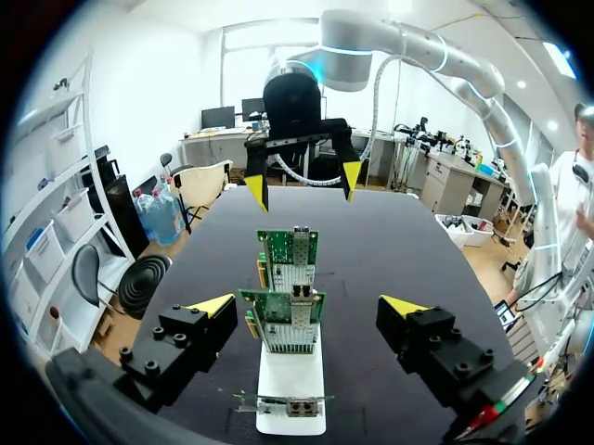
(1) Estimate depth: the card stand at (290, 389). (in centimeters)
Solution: Roughly 17.0 cm
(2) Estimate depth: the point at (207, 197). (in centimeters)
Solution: Roughly 133.8 cm
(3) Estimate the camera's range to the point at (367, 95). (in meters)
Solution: Roughly 2.266 m
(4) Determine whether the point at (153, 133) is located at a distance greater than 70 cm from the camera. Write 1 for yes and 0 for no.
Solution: 1
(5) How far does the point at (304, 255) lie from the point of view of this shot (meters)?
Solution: Roughly 0.207 m
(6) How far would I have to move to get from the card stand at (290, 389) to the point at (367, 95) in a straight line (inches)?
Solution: Roughly 122.3 in
